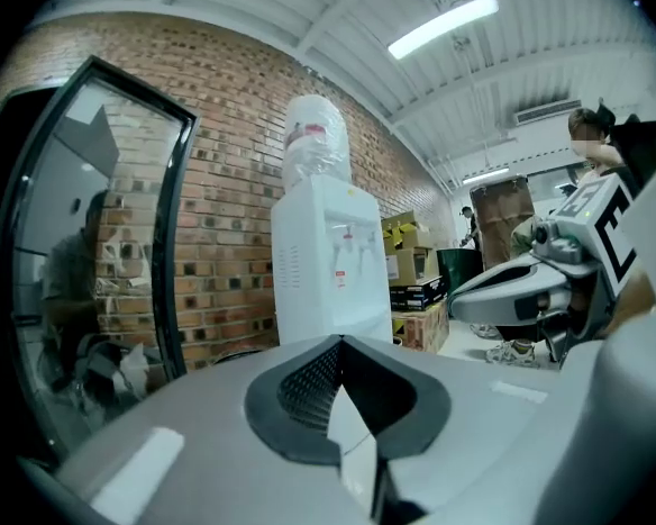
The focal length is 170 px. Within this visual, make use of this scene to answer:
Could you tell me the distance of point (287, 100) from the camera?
0.86m

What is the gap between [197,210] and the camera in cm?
55.2

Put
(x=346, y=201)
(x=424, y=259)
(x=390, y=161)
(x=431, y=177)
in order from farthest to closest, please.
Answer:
(x=431, y=177) > (x=390, y=161) > (x=424, y=259) > (x=346, y=201)

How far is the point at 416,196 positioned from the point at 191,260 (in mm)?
2662

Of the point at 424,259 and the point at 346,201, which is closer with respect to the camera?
the point at 346,201

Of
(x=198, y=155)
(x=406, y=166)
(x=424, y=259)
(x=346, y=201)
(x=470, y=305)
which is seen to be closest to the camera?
(x=470, y=305)

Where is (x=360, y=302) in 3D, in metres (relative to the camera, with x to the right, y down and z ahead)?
(0.095, 0.123, 0.498)

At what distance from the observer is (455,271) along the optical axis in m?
1.35

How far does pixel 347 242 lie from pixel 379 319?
257 millimetres

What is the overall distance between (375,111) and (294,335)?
279.5 cm

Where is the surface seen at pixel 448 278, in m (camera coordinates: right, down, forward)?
(1.121, 0.160, 1.364)

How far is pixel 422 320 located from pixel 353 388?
0.84 meters

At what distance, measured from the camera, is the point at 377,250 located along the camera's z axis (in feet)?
1.83

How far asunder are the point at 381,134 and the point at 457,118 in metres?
1.96

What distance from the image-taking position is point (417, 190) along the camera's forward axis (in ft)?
7.55

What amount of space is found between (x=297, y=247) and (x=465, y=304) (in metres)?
0.40

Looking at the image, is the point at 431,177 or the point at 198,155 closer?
the point at 198,155

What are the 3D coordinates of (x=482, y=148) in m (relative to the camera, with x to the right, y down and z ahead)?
(3.404, -2.494, 2.422)

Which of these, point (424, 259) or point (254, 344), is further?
point (424, 259)

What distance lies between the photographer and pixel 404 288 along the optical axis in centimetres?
101.4

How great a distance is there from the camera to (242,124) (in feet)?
2.19

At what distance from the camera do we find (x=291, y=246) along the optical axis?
48.2 centimetres

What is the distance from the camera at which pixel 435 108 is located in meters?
1.88
